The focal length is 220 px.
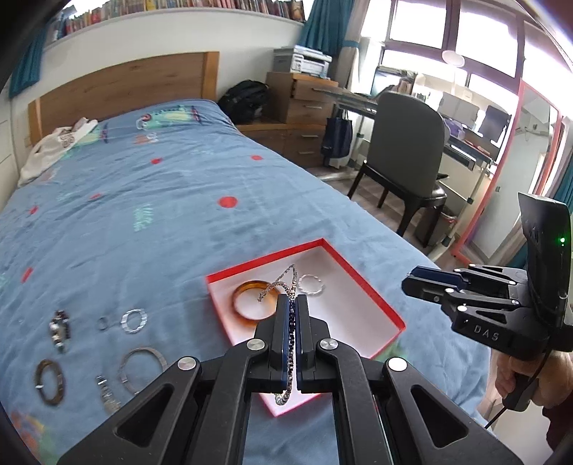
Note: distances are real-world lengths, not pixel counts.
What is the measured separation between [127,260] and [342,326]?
375 mm

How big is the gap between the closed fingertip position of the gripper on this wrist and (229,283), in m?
0.203

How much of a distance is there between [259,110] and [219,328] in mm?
1766

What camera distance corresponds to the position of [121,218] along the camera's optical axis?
389 millimetres

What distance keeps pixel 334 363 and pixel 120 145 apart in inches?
45.31

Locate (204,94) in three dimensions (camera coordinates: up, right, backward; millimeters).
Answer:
(1116, -648, -1288)

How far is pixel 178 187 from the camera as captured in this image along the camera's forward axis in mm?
509

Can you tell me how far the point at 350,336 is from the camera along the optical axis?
284 mm

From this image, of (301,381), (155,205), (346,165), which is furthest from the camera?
(346,165)

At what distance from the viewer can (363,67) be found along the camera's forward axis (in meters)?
1.429

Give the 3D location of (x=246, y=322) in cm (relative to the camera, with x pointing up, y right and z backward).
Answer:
(-10.6, -6.0, -27.7)

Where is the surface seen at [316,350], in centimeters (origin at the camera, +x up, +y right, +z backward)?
(-3.9, 0.9, -7.3)

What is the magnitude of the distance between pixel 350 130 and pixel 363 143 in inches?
7.69

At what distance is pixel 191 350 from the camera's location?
23.2 centimetres

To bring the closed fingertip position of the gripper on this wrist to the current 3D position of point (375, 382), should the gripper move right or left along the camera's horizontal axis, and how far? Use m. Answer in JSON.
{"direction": "right", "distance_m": 0.028}

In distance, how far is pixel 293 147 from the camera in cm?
171.2

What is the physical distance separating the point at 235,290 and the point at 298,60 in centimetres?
177.4

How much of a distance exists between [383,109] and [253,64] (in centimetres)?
122.5

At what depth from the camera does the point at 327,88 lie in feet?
4.598

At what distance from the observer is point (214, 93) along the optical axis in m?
1.321

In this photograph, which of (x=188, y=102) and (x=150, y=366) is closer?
(x=150, y=366)

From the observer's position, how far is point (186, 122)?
0.977 m

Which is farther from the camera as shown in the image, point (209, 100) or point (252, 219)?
point (209, 100)

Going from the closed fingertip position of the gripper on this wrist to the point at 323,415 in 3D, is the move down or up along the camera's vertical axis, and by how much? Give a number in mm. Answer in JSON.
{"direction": "down", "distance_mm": 168}

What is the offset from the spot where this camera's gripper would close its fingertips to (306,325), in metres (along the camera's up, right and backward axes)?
(0.000, 0.007, 0.043)

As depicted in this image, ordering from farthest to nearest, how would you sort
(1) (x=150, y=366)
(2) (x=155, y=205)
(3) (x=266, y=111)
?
(3) (x=266, y=111) > (2) (x=155, y=205) > (1) (x=150, y=366)

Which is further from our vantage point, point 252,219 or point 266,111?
point 266,111
